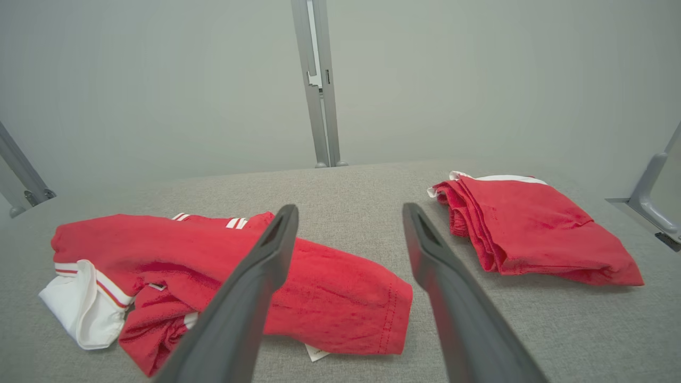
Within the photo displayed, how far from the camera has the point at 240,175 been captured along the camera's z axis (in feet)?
1.711

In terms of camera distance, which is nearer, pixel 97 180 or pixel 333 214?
pixel 333 214

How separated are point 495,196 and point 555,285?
0.351 ft

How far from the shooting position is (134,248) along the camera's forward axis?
0.864ft

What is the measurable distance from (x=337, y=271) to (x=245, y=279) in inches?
5.68

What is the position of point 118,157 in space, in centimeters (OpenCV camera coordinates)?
(-70.9, -10.7, 82.3)

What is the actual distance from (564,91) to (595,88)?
0.088 metres

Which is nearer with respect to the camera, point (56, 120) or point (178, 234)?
point (178, 234)

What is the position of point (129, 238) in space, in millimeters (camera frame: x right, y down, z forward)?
(-228, 52, 280)

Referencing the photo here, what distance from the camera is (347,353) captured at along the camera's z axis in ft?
0.678

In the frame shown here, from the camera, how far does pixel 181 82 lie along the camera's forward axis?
0.706 meters

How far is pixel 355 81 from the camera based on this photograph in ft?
2.317

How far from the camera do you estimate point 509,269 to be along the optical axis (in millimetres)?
240

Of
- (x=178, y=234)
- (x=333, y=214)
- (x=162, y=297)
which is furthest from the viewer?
(x=333, y=214)

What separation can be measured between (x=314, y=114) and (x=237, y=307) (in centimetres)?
73.1

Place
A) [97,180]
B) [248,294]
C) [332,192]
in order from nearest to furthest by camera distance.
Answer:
[248,294]
[332,192]
[97,180]

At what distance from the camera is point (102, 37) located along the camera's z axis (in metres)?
0.644

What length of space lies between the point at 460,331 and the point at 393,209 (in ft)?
1.017

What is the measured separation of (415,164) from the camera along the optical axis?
1.636ft

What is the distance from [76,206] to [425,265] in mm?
648

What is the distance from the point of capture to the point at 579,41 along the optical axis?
637mm

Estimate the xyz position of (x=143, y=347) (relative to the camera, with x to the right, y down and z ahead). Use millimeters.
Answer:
(-162, 130, 211)

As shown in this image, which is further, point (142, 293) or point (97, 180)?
point (97, 180)
